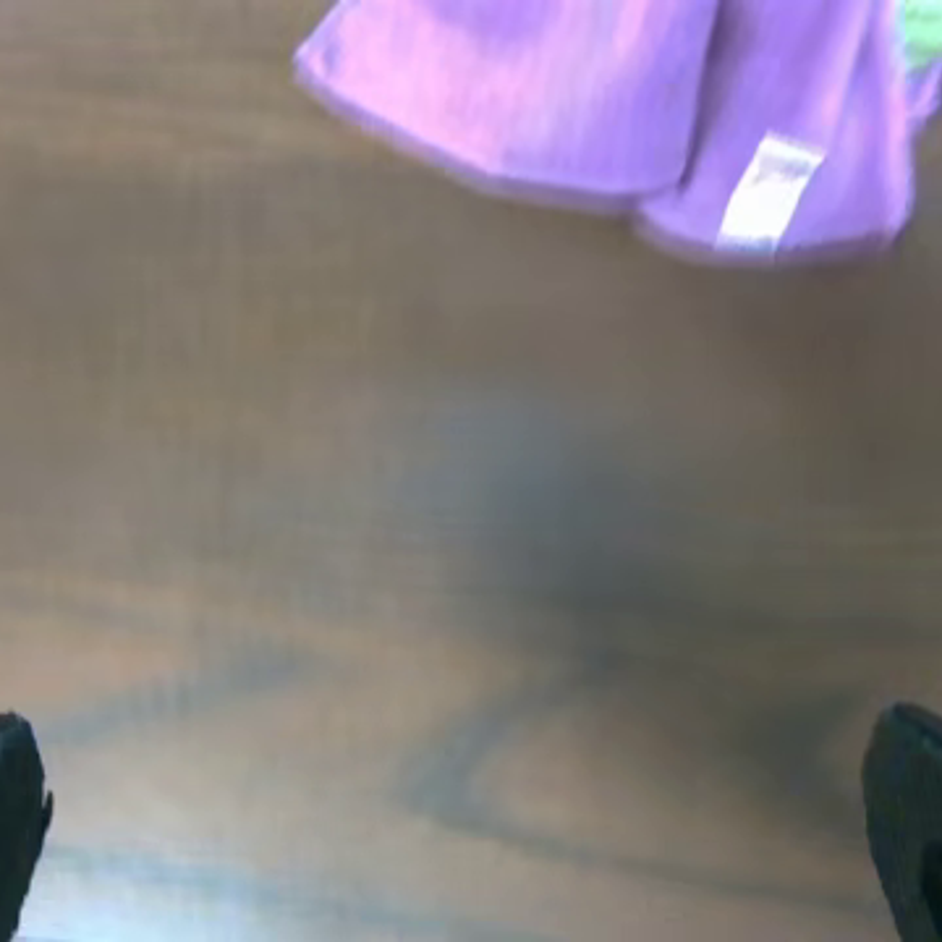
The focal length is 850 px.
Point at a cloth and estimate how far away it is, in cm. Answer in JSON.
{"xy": [702, 116], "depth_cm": 28.6}
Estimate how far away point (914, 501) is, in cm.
25.5
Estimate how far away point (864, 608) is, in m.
0.245
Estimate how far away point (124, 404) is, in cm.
28.2
